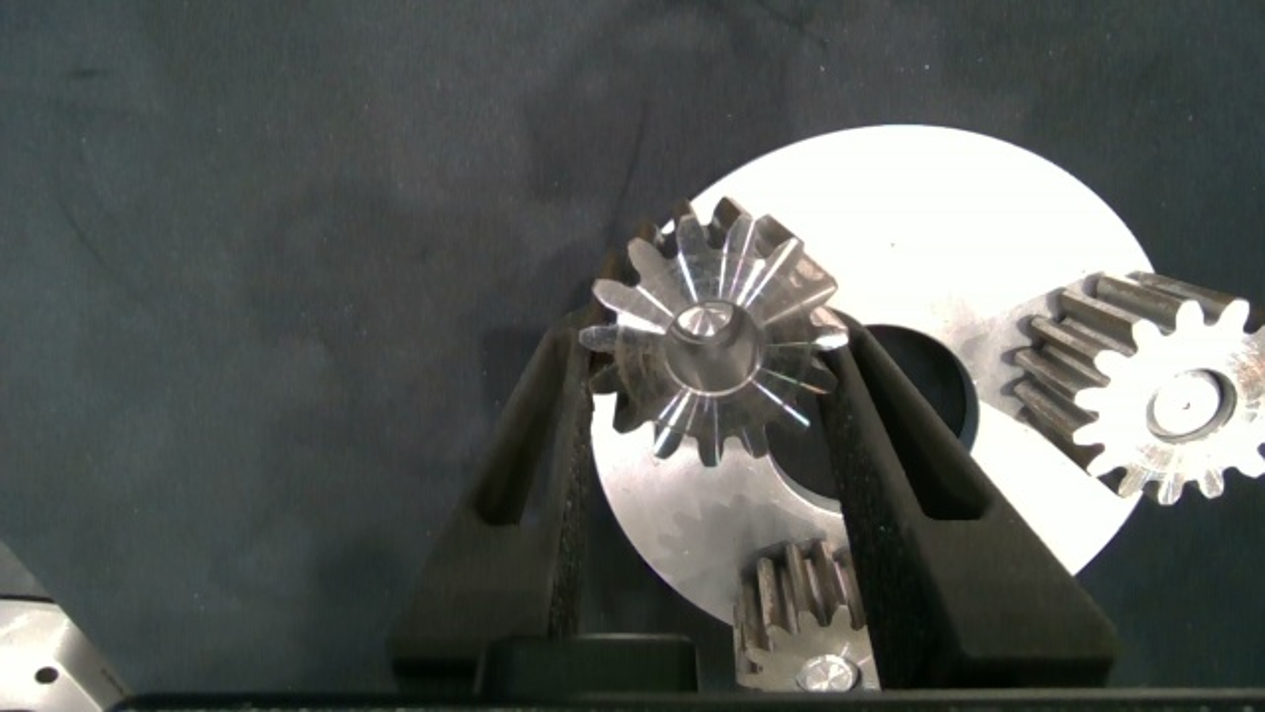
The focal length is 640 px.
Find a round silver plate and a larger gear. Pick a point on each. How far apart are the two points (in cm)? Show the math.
Round silver plate: at (951, 226), depth ≈ 13.9 cm
Larger gear: at (722, 327), depth ≈ 10.3 cm
Offset in the image plane ≈ 5.9 cm
Depth offset = 13.9 − 10.3 = 3.6 cm
Straight-line distance = √(offset in the image plane² + depth offset²) = √(5.9² + 3.6²) = 6.9 cm
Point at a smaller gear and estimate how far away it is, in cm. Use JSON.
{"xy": [801, 635], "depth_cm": 14.3}
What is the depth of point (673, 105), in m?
0.143
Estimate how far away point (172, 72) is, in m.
0.150
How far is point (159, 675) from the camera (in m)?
0.211
